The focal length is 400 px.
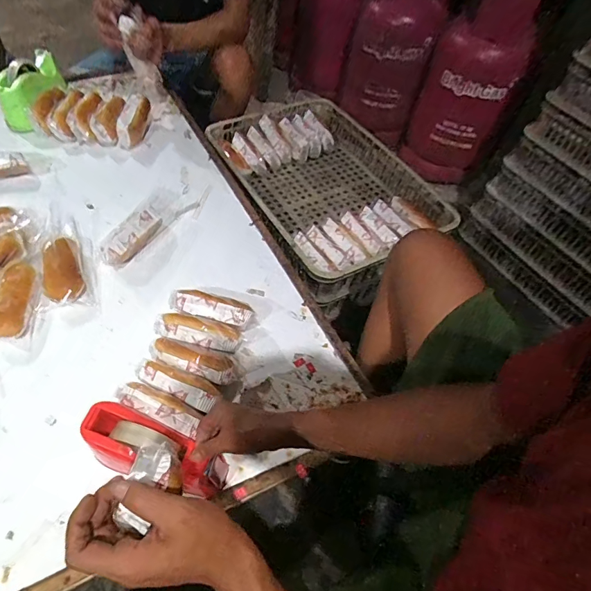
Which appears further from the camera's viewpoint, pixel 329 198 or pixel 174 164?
pixel 329 198

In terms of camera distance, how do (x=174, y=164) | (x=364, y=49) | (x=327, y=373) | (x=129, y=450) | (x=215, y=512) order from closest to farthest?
(x=215, y=512) → (x=129, y=450) → (x=327, y=373) → (x=174, y=164) → (x=364, y=49)

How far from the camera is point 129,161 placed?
97.3 cm

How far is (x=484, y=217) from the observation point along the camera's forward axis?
4.390 feet

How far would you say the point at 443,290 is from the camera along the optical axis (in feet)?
2.12

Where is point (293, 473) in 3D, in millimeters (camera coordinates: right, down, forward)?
(-5, 276, 595)

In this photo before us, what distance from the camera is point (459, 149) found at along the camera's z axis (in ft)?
4.93

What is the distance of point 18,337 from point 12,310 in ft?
0.17

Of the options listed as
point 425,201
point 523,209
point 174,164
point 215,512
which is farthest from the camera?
point 523,209

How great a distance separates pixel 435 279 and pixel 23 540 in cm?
71.1

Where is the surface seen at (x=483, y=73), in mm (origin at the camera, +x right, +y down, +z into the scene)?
(619, -738, 1475)

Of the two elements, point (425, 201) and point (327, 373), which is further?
point (425, 201)

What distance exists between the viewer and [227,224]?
861 mm

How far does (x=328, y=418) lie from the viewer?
47.7 centimetres

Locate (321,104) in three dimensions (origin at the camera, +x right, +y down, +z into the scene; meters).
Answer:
(0.071, -0.590, 1.302)

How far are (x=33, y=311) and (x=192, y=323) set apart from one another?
0.29m

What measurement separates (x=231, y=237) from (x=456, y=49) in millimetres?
1058

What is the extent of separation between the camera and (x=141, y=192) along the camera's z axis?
907 mm

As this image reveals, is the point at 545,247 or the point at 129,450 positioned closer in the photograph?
the point at 129,450

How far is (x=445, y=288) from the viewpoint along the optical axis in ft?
2.13

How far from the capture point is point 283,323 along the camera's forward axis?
0.76 metres

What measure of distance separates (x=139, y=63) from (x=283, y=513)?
1125 mm

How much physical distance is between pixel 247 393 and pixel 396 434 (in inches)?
10.79
